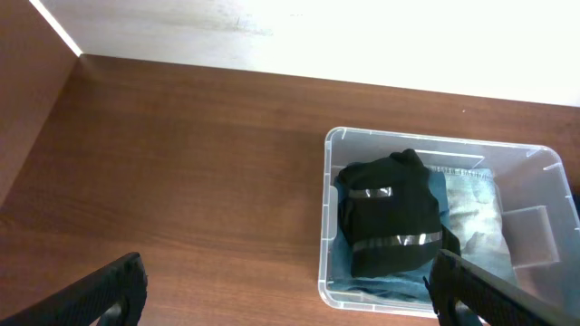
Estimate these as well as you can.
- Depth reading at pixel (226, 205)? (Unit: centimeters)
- 57.7 cm.
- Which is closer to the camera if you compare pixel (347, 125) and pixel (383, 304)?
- Pixel (383, 304).
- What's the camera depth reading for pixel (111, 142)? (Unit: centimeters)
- 62.5 cm.
